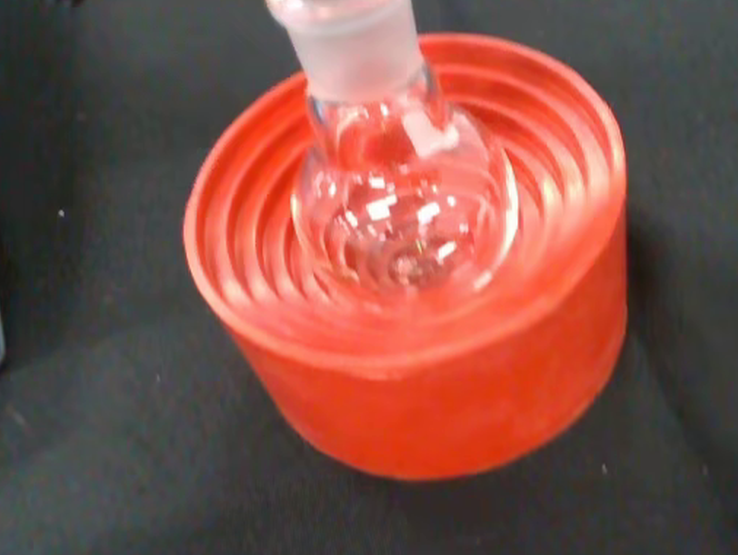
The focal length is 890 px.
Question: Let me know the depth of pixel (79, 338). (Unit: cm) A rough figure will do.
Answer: ~25 centimeters

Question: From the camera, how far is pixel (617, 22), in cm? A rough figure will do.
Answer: ~28 centimeters

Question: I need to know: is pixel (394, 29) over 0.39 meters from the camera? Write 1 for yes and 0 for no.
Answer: 0

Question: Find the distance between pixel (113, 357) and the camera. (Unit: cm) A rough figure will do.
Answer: ~24 centimeters

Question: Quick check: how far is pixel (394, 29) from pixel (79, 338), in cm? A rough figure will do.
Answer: ~14 centimeters

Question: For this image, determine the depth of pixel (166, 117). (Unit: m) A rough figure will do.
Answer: ~0.30 meters

